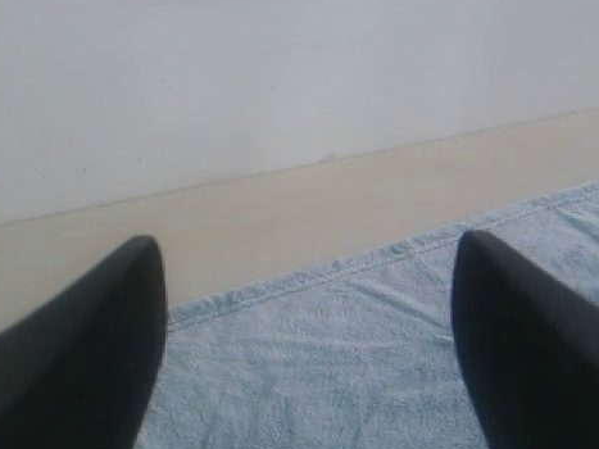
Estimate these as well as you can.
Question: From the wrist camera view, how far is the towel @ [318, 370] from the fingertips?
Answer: 15.5 inches

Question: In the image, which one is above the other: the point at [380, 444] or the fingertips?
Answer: the fingertips

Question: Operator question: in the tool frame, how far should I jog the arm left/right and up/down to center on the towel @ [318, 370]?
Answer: right: 0.2 inches, down: 10.4 inches

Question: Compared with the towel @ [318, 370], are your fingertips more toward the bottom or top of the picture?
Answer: top

